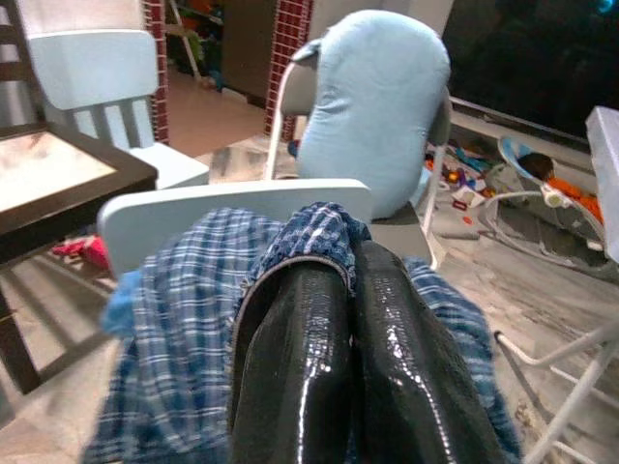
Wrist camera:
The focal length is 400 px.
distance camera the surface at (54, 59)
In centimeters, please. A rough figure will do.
100
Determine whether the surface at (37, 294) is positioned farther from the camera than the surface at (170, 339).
yes
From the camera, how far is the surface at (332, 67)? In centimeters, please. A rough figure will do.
89
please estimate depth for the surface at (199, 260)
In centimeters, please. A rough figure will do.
33
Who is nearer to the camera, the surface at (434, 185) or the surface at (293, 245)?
surface at (293, 245)
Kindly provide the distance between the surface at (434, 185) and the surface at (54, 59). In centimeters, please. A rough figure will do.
102
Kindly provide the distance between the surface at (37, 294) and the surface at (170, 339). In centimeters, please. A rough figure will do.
106
